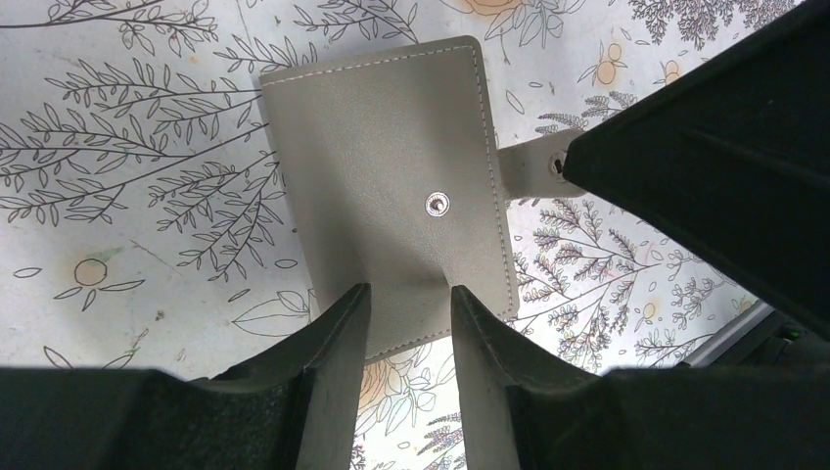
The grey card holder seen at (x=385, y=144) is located 5.2 cm from the end effector's fingertips.
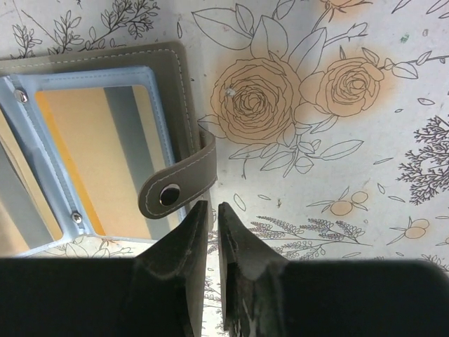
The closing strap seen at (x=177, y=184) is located 3.1 cm from the end effector's fingertips.
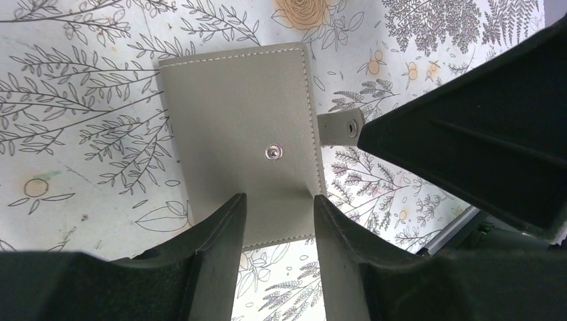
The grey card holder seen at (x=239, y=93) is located 5.8 cm from the end effector's fingertips.
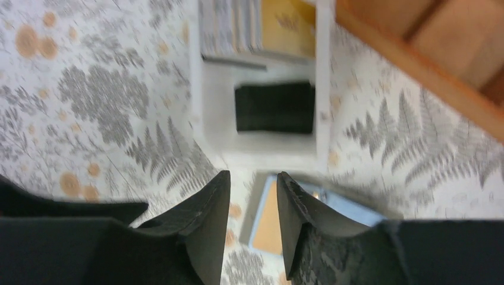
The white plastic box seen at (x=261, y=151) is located 11.1 cm from the end effector's fingertips.
